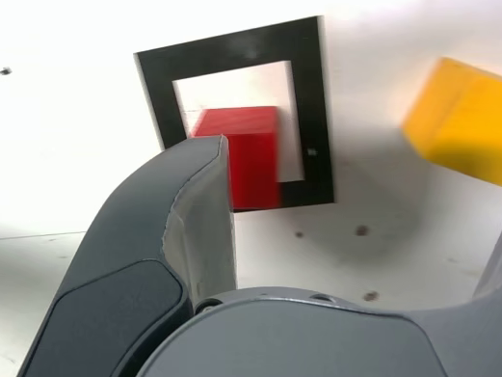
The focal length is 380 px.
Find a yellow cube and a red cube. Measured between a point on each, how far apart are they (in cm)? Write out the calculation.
Yellow cube: at (468, 123), depth ≈ 15.5 cm
Red cube: at (248, 126), depth ≈ 18.0 cm
Offset across the image ≈ 9.0 cm
Depth offset = 18.0 - 15.5 = 2.5 cm
Straight-line distance = √(offset across the image² + depth offset²) = √(9.0² + 2.5²) = 9.3 cm
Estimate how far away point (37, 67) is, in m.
0.213
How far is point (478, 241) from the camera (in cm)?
22.5
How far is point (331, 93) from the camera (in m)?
0.197
